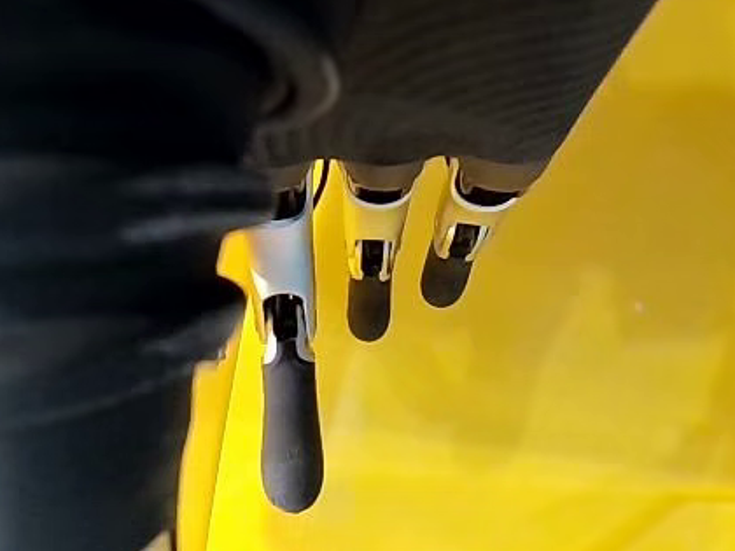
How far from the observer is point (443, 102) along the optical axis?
0.078 metres

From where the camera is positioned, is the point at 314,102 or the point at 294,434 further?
the point at 294,434

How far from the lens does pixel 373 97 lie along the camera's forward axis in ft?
0.241

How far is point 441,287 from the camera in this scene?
0.176 m

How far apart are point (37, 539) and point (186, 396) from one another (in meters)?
0.021

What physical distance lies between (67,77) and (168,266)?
0.019 meters

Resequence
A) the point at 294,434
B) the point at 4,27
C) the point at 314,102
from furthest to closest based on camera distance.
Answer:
the point at 294,434, the point at 314,102, the point at 4,27

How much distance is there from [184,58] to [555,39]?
0.047 metres

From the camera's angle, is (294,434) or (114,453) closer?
(114,453)

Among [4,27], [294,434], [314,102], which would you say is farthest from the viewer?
[294,434]

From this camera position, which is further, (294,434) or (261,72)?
(294,434)

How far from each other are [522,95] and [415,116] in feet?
0.050

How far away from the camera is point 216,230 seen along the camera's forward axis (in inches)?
2.26

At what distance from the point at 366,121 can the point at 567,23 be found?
2.7cm

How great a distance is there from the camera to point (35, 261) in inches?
1.72

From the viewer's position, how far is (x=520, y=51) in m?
0.071

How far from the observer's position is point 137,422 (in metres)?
0.054

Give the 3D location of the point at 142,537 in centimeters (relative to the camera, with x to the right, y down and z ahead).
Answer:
(-2.7, 3.1, 5.8)

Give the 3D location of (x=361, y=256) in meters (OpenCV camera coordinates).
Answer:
(-0.002, -0.005, 0.155)

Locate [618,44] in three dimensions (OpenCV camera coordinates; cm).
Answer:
(3.3, -3.0, 7.7)

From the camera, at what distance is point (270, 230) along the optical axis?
12.8cm

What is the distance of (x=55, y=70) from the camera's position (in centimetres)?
4.0
